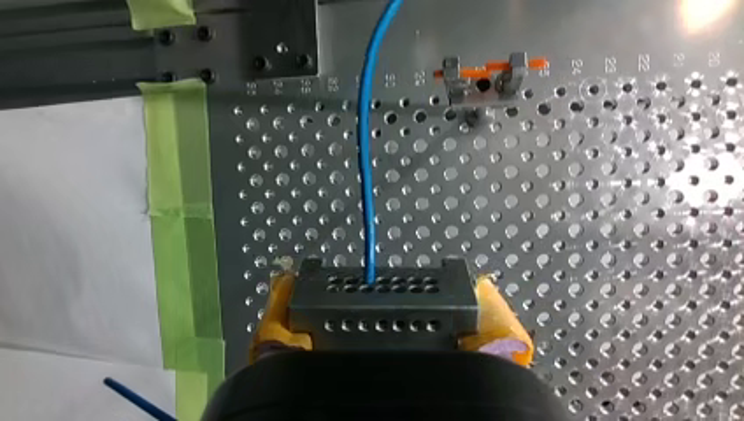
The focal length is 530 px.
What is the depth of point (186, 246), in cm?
39.6
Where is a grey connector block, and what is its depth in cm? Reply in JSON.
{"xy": [381, 293], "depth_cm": 11.7}
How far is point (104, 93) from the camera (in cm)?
39.7
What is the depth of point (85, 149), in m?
0.40
